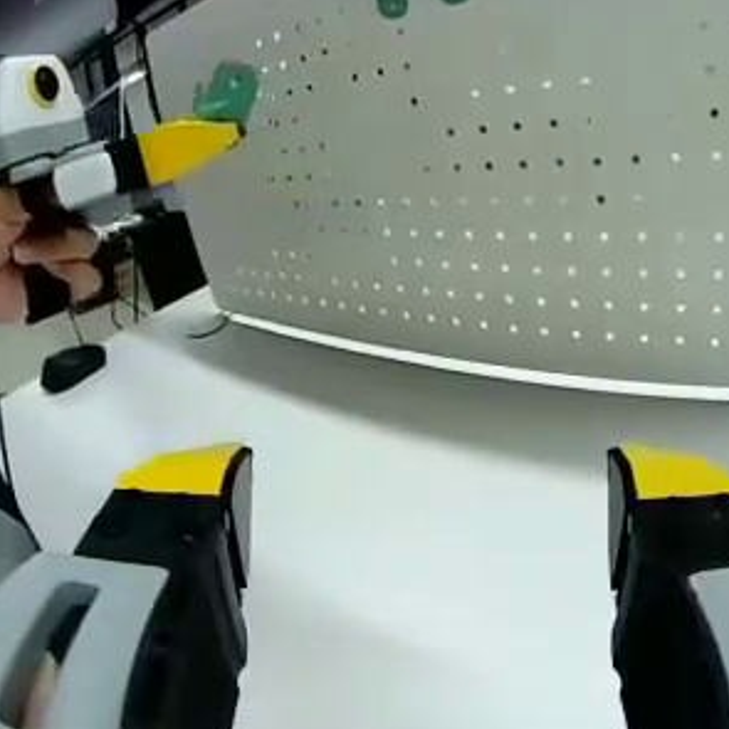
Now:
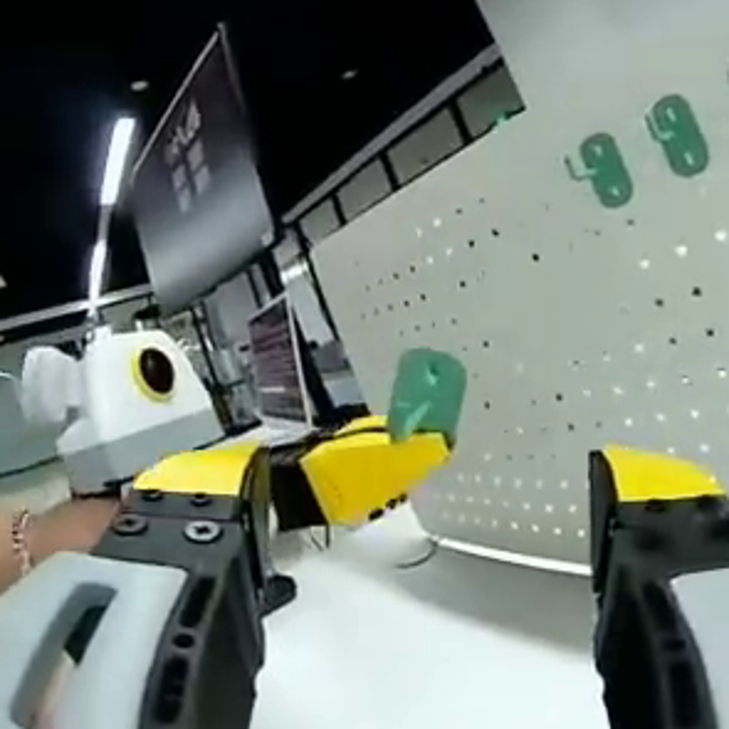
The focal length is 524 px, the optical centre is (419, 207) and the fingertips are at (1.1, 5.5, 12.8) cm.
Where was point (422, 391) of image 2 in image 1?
[222, 92]
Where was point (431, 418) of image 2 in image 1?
[227, 110]
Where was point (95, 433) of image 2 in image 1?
out of view
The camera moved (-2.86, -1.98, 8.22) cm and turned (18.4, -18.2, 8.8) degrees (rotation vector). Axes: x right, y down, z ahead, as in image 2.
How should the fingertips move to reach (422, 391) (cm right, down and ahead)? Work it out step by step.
Match in image 1: (222, 92)
Lens distortion: too large to triangulate
Depth by eye ~ 17.3 cm
Right of the camera ~ 0.1 cm
Down from the camera ~ 6.4 cm
From the fingertips = (right, down, depth) - fingertips = (0.1, 6.4, 17.3) - (1.1, 5.5, 12.8) = (-1.0, 0.9, 4.5) cm
Between the fingers? no
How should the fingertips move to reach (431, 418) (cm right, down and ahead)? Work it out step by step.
Match in image 1: (227, 110)
Lens distortion: too large to triangulate
Depth by eye ~ 17.0 cm
Right of the camera ~ 0.4 cm
Down from the camera ~ 7.3 cm
From the fingertips = (right, down, depth) - fingertips = (0.4, 7.3, 17.0) - (1.1, 5.5, 12.8) = (-0.7, 1.8, 4.2) cm
Between the fingers? no
